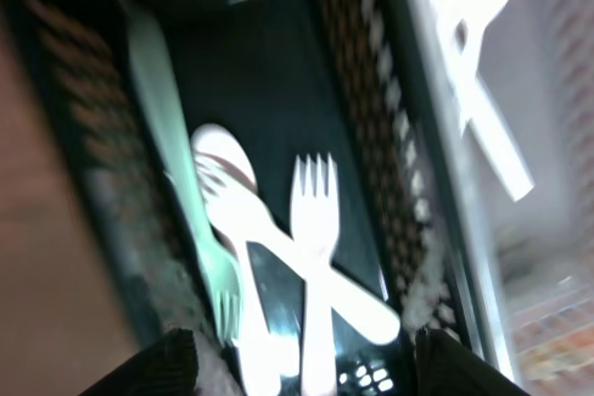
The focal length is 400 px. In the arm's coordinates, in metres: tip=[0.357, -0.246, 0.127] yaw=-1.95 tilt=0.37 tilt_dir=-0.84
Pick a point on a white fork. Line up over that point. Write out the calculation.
White fork: pixel (314, 187)
Going straight down, the gripper lands at: (262, 242)
Offset right in the image ≈ 0.029 m
Offset up in the image ≈ 0.030 m
Image right, in the arm's axes = (cos(yaw), sin(yaw)) = (cos(-1.95), sin(-1.95)) = (-0.370, -0.929)
Image up, in the arm's axes = (-sin(yaw), cos(yaw)) = (0.929, -0.370)
Move = offset right · image right + offset up · image up = 0.029 · (-0.370, -0.929) + 0.030 · (0.929, -0.370) = (0.017, -0.038) m
New position = tip + move = (0.357, -0.246) + (0.017, -0.038) = (0.374, -0.284) m
Distance to move = √(0.017² + (-0.038)²) = 0.042 m
Lined up before the move (within 0.02 m)? 0.042 ≥ 0.02, so no
